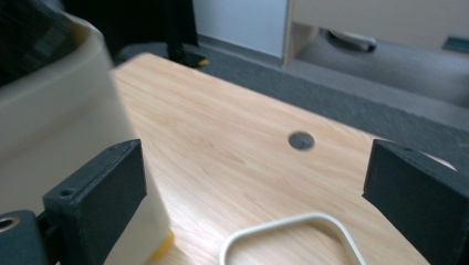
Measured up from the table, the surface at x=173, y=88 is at 0.000 m.
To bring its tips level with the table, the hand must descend 0.267 m.
